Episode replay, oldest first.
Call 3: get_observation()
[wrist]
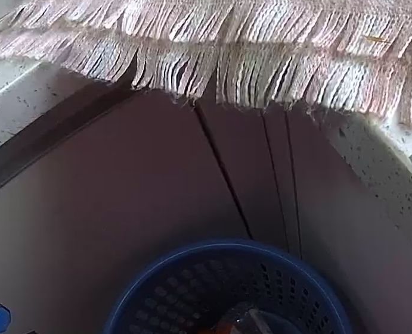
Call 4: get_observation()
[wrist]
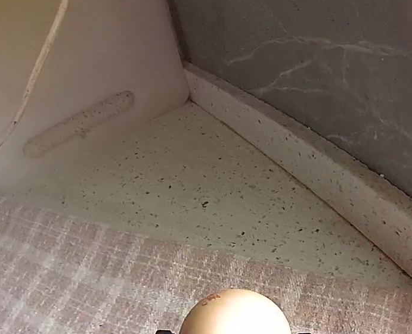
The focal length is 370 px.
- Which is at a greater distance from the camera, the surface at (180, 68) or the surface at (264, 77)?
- The surface at (180, 68)
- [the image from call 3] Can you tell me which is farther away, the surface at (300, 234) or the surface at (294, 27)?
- The surface at (300, 234)
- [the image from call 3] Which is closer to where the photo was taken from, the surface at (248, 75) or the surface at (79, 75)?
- The surface at (248, 75)
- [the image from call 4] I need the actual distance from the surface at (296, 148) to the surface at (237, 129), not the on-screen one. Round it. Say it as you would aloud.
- Ten centimetres
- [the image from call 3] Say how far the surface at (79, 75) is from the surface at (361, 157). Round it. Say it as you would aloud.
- Fifteen centimetres
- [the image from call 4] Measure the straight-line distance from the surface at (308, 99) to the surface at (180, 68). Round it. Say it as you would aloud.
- Twenty-one centimetres
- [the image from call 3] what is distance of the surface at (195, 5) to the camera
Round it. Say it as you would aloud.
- Sixteen centimetres
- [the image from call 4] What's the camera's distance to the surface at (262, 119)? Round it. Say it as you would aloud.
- Thirty-two centimetres
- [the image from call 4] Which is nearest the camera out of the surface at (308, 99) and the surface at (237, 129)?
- The surface at (308, 99)
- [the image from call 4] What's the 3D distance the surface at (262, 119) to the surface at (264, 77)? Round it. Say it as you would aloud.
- Four centimetres
